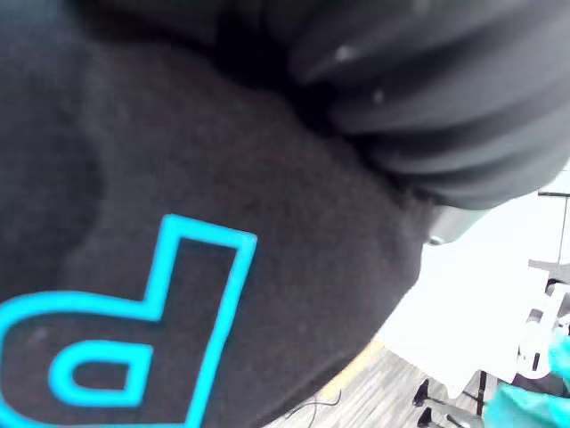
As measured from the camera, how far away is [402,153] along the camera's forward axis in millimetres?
64

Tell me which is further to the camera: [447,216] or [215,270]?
[447,216]

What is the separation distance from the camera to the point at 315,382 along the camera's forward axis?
83 millimetres

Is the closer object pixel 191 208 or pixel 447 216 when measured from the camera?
pixel 191 208

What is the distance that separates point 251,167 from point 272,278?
0.090 feet

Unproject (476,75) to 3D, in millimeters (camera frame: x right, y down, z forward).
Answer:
(30, -24, 45)

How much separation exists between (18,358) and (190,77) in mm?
62

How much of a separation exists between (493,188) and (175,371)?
0.290 ft

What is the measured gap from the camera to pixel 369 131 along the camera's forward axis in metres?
0.062

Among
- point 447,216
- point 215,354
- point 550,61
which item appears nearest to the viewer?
point 550,61

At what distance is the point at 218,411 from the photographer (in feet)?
0.223

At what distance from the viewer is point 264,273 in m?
0.066

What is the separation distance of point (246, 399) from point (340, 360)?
0.098 ft

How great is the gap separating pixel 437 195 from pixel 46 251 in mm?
92

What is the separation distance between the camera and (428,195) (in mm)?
82

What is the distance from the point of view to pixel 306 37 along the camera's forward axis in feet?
0.170

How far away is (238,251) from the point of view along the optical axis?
6.2cm

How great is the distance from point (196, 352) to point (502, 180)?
8.4 centimetres

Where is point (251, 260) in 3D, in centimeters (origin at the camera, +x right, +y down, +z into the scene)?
(-1.0, 0.9, 6.4)

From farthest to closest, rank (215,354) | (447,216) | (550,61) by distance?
1. (447,216)
2. (215,354)
3. (550,61)

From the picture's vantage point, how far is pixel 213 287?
0.061 meters

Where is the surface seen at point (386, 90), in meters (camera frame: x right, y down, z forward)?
(0.018, -0.026, 0.053)

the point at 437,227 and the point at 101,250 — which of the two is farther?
the point at 437,227
